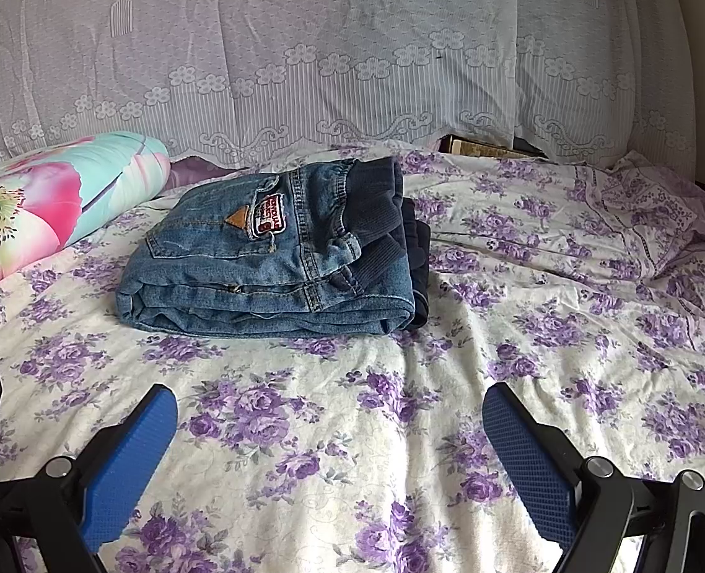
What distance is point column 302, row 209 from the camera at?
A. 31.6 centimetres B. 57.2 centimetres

A. 31.6 centimetres

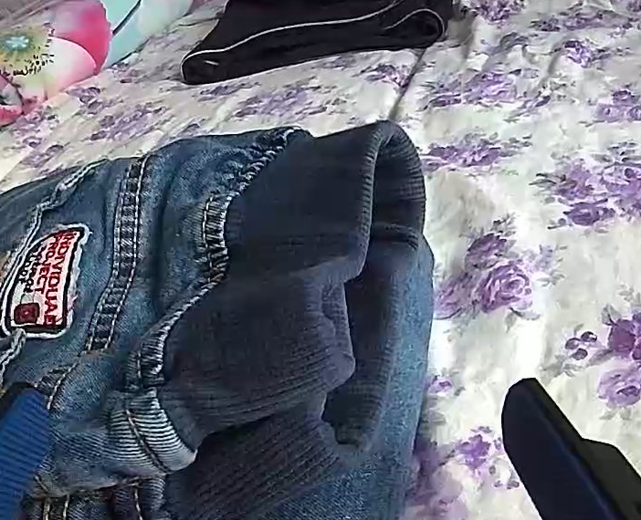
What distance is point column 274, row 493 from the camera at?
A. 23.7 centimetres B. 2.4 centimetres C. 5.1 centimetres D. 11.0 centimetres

D. 11.0 centimetres

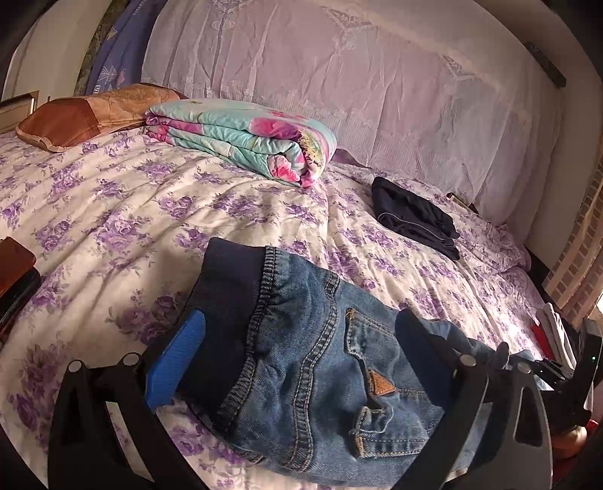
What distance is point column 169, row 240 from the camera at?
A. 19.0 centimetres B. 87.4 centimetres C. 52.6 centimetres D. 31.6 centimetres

A. 19.0 centimetres

